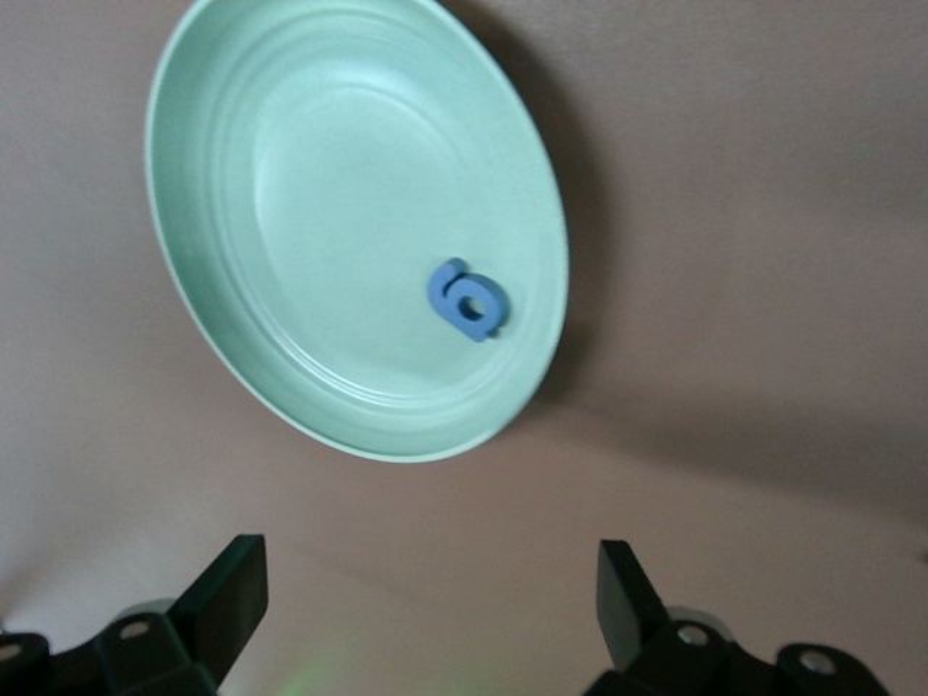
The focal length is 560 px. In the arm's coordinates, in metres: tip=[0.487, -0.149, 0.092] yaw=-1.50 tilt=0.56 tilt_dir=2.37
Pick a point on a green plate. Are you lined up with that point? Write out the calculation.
Green plate: pixel (326, 189)
Going straight down, the gripper lands at: (539, 406)
Gap right in the picture: about -0.097 m
Gap up in the picture: about 0.087 m
Picture right, in the arm's axes = (cos(yaw), sin(yaw)) = (cos(-1.50), sin(-1.50)) = (0.071, -0.997)
Picture up, in the arm's axes = (-sin(yaw), cos(yaw)) = (0.997, 0.071)
Move = gap right * picture right + gap up * picture up = -0.097 * (0.071, -0.997) + 0.087 * (0.997, 0.071) = (0.080, 0.103) m
Target = tip + move = (0.487, -0.149) + (0.080, 0.103) = (0.567, -0.046) m
Distance to move = sqrt(0.080^2 + 0.103^2) = 0.130 m
Lined up (within 0.02 m)? 0.130 >= 0.02, so no
